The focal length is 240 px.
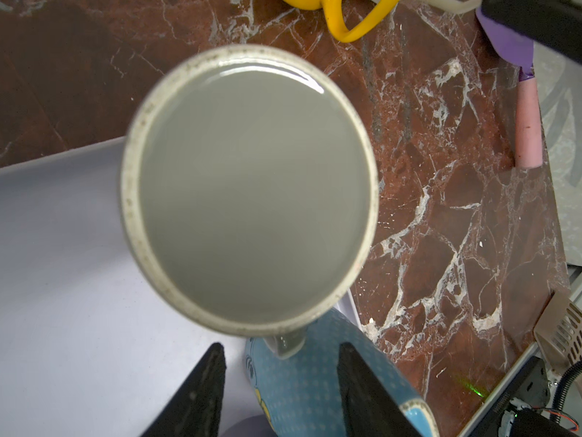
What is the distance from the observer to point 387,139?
244 millimetres

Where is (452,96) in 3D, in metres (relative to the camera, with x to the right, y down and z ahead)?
(0.183, -0.129, 0.285)

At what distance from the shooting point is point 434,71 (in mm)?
271

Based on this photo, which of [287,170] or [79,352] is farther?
[79,352]

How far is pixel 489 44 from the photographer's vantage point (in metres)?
0.313

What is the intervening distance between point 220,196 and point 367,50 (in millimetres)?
236

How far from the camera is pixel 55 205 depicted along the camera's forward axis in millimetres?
133

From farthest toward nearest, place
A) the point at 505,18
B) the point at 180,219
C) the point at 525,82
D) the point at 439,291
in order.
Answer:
the point at 525,82 > the point at 439,291 > the point at 505,18 > the point at 180,219

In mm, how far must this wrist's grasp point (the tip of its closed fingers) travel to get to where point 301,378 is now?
45

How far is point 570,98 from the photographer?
39.9cm

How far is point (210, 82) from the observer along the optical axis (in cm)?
6.1

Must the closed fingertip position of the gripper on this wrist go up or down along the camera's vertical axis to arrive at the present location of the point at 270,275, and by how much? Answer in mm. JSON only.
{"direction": "up", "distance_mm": 35}

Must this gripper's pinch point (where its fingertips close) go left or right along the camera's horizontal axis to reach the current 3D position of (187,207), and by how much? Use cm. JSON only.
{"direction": "left", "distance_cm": 2.1}

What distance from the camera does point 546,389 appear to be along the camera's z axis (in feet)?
1.191

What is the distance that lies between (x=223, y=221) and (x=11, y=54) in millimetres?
169

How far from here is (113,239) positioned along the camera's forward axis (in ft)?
0.478

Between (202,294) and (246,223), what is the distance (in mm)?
20

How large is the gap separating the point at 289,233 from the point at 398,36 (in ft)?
0.877

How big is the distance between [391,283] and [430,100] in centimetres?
18.7

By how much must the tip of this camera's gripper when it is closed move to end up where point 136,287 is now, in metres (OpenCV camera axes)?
(-0.093, -0.010, 0.058)

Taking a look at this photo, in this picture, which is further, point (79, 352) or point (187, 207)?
point (79, 352)

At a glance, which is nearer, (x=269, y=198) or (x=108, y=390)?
(x=269, y=198)

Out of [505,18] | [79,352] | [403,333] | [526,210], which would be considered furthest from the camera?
[526,210]

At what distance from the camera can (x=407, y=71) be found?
0.253m

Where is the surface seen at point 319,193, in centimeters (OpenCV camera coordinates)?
(0.9, -0.7, 7.8)

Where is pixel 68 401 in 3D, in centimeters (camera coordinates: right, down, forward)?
(-13.0, 10.0, 13.8)

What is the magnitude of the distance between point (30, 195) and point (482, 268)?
16.93 inches
